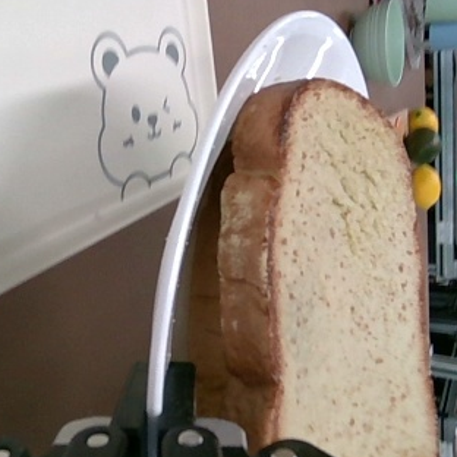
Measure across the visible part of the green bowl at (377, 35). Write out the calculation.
Real size: about 10.4 cm
Opposite edges: (377, 3), (377, 81)
Size in the image = 81 - 3 = 78 px
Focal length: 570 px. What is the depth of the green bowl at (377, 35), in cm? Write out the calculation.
Depth = focal length * real size / size in the image = 570 * 10.4 / 78 = 76.0 cm
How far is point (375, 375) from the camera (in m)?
0.185
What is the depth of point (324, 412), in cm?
16.2
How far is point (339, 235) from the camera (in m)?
0.178
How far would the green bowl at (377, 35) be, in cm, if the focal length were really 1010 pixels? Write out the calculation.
Depth = focal length * real size / size in the image = 1010 * 10.4 / 78 = 134.7 cm
